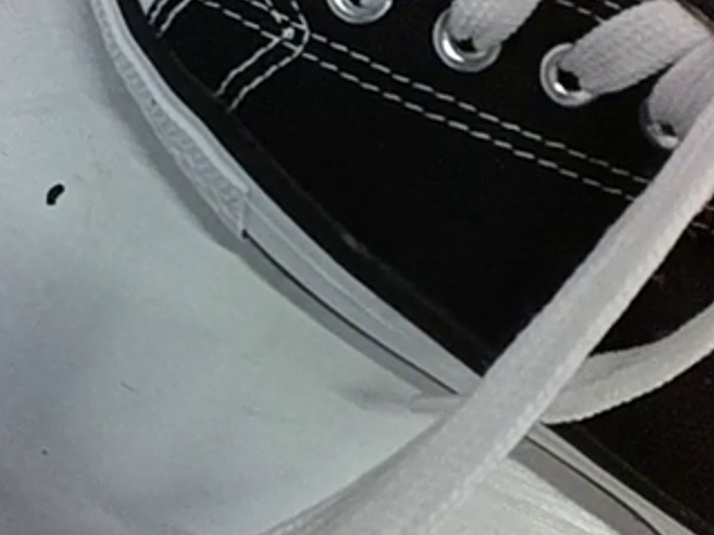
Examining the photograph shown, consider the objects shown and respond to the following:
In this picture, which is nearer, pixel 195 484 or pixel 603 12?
pixel 603 12

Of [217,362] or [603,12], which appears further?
[217,362]

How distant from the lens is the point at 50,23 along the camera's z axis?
0.150 m

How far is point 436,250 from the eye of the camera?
0.104 meters

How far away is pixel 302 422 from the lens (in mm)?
127

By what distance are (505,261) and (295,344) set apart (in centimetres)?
4.4

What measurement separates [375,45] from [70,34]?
0.079 metres

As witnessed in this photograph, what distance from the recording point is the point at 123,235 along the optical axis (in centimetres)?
13.7

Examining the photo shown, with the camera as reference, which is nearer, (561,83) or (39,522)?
(561,83)

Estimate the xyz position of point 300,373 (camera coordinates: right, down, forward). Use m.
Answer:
(-0.010, 0.018, 0.130)

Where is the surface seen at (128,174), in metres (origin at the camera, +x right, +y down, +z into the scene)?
(-0.044, -0.018, 0.140)

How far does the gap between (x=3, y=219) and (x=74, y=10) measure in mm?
49

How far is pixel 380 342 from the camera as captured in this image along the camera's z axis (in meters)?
0.125

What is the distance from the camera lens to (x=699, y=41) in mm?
84

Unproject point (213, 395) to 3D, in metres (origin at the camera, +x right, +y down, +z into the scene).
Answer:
(-0.025, 0.022, 0.129)

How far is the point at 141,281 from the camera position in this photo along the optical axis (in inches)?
5.30

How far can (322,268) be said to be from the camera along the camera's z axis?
0.113 metres

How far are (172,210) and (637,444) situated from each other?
90 mm

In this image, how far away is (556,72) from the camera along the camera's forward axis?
0.329 feet

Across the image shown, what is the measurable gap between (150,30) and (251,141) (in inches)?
1.03
